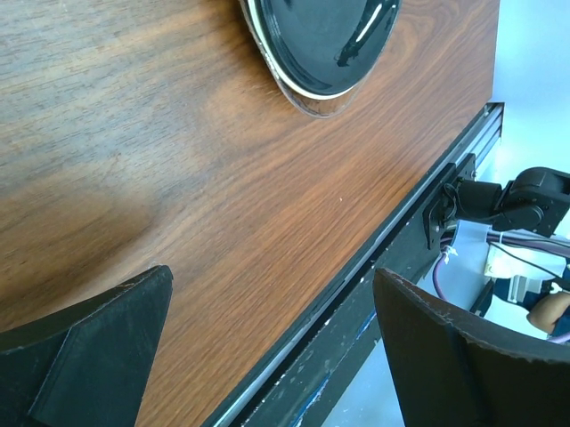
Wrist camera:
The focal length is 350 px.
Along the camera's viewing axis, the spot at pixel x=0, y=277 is 14 cm out.
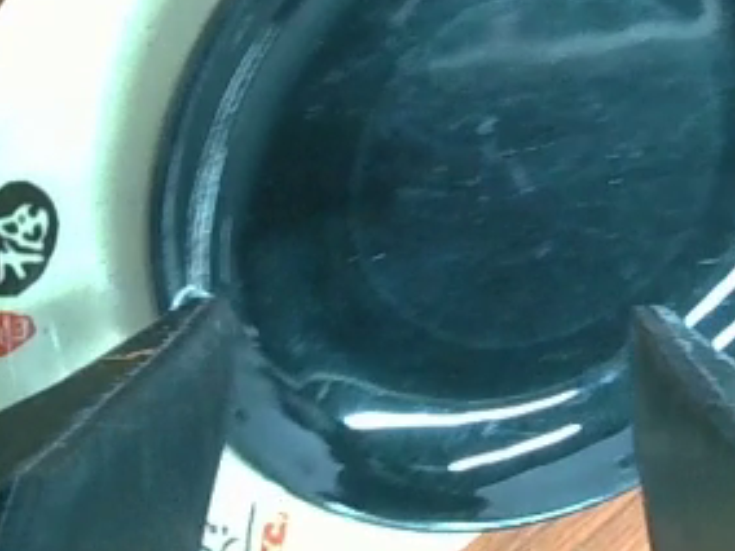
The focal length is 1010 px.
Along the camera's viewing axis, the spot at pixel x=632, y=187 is 20 cm out.
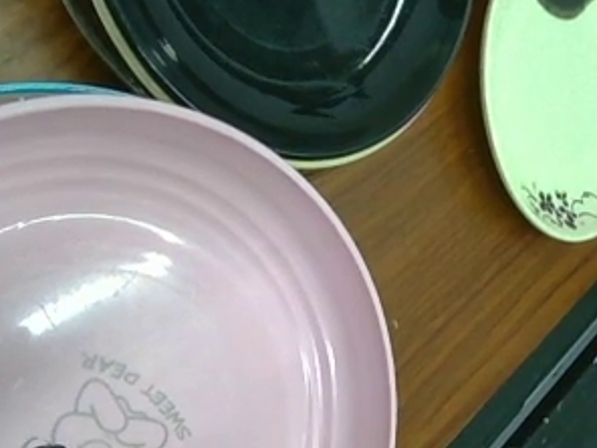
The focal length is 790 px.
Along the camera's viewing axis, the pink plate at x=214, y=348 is 25 cm out.
